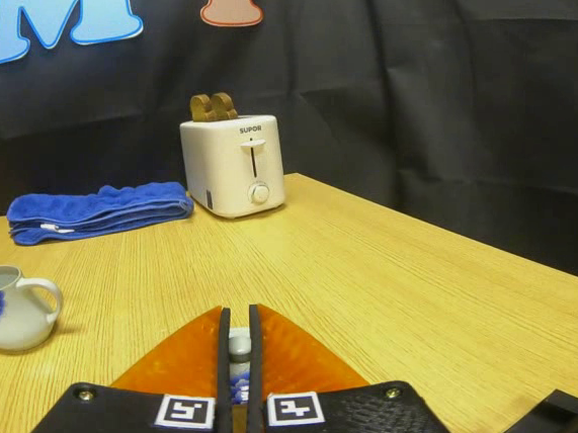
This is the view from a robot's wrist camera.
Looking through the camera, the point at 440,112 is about 59.6 cm away.
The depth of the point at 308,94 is 74.1 cm.
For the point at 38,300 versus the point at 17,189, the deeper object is the point at 17,189.
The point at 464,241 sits 35.8 cm from the camera.
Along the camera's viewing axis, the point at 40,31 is 41.1 cm out.
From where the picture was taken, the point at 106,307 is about 25.8 cm away.
